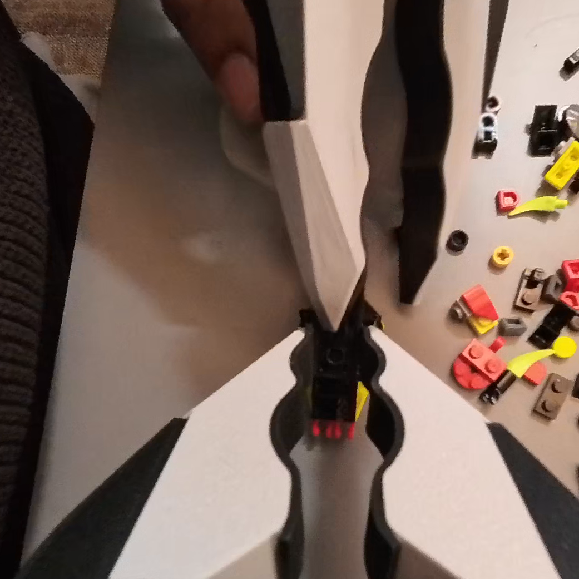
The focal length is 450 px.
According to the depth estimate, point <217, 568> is 0.060 m from the camera.
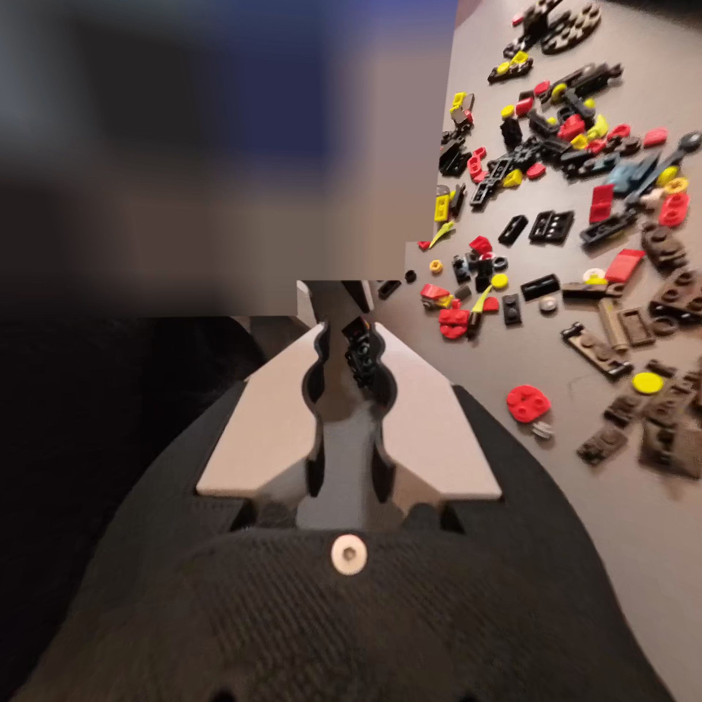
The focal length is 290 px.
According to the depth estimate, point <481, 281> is 0.169 m from the camera.
